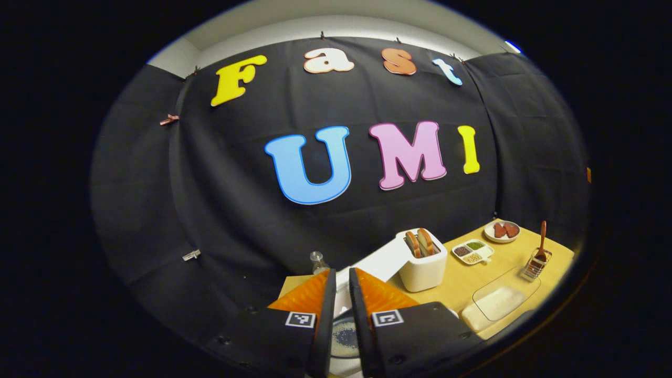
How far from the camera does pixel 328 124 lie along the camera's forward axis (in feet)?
2.00

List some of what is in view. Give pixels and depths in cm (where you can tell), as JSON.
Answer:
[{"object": "plate", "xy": [502, 230]}, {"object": "white toaster", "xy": [422, 259], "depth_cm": 38.3}, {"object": "holder", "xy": [535, 268]}, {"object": "small bottle", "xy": [316, 259], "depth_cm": 52.1}]

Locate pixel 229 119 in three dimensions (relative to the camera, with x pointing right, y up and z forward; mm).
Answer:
(-465, 356, 558)

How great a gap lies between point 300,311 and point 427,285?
19.53 inches

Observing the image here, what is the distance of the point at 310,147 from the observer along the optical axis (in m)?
0.62

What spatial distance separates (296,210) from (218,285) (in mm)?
629

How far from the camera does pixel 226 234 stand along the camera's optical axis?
61.2 centimetres

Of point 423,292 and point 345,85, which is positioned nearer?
point 423,292

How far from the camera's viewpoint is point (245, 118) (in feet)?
1.86

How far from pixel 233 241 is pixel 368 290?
2.408 feet

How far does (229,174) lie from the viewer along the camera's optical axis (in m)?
0.59

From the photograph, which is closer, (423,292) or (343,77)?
(423,292)

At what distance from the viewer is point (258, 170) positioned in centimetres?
60.7

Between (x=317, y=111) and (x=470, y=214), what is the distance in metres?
0.98

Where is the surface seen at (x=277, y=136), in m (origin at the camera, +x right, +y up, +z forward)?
(-0.228, 0.244, 0.597)

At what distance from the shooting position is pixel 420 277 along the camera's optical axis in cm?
38.2

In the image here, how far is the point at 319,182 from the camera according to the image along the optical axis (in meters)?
0.64

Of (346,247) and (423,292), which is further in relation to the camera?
(346,247)
